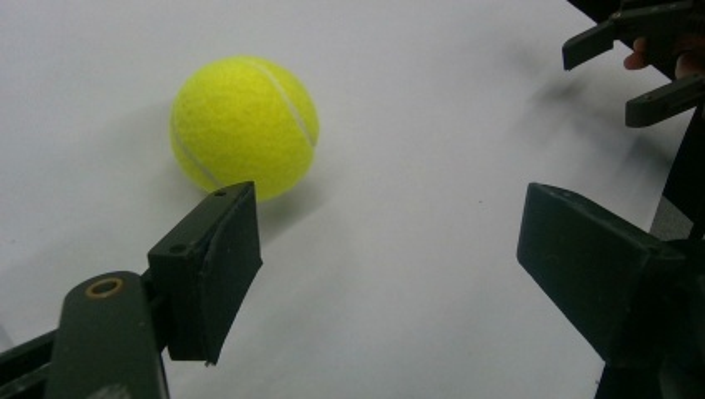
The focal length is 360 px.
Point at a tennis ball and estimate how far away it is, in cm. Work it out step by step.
Position in the image: (243, 135)
Edge pixels: (171, 112), (316, 139)
Span in the image = √((316 - 171)² + (139 - 112)²) = 147 px
True span ≈ 6.1 cm
Distance = focal length · true span / span in the image = 360 · 6.1 / 147 = 14.9 cm
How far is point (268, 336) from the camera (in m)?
0.16
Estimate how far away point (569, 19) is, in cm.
41.0
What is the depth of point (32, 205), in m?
0.16
